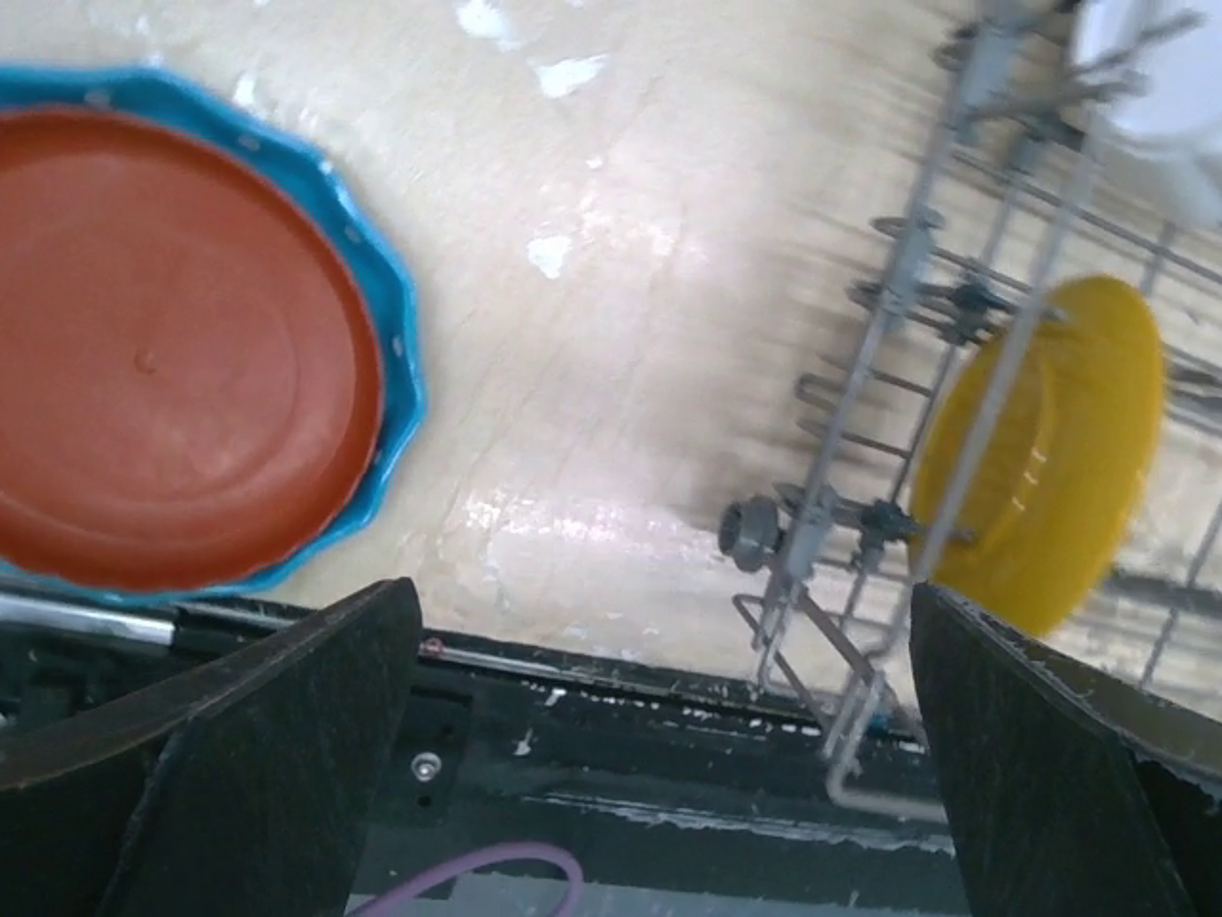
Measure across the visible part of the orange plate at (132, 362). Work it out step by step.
Physical size ≈ 17.3 cm
Edge pixels: (131, 119), (131, 589)
Apparent size = 589 - 119 = 470 px
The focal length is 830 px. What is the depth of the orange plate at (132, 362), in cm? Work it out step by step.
Distance = focal length × physical size / apparent size = 830 × 17.3 / 470 = 30.6 cm
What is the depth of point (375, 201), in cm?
32.3
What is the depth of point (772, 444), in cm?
39.9
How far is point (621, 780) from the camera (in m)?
0.43
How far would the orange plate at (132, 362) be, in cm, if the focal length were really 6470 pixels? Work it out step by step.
Distance = focal length × physical size / apparent size = 6470 × 17.3 / 470 = 238.2 cm
